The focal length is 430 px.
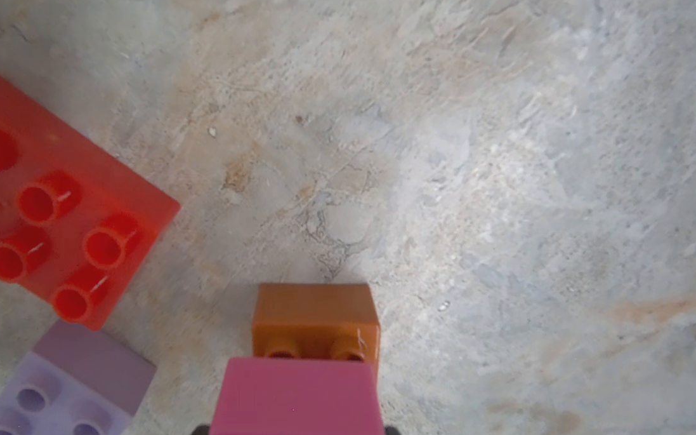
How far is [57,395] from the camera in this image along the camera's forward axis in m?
0.10

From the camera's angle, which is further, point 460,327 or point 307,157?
point 460,327

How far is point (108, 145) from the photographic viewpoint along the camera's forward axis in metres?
0.10

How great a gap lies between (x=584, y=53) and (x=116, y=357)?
0.14m

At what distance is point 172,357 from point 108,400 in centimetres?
1.9

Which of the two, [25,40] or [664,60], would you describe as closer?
[25,40]

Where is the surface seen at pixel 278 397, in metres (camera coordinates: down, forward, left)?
(0.031, 0.078, 0.013)

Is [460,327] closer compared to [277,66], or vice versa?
[277,66]

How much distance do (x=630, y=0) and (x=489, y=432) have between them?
0.11 meters

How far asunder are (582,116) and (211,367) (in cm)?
11.4

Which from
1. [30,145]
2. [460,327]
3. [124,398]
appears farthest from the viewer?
[460,327]

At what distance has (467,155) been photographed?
0.354ft

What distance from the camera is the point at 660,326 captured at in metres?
0.13

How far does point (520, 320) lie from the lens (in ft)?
0.41

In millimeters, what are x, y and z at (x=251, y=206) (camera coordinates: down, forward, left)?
(-3, 105, 25)

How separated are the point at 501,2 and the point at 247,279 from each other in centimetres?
8.7

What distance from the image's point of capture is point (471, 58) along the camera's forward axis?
100 millimetres

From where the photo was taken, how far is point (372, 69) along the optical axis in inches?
3.86

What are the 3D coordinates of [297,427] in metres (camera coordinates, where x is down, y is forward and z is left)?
(0.033, 0.073, 0.009)

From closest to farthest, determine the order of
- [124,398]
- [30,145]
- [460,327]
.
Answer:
1. [30,145]
2. [124,398]
3. [460,327]

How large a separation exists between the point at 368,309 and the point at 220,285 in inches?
1.55

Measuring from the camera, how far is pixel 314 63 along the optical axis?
96mm

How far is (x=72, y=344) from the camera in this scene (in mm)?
103
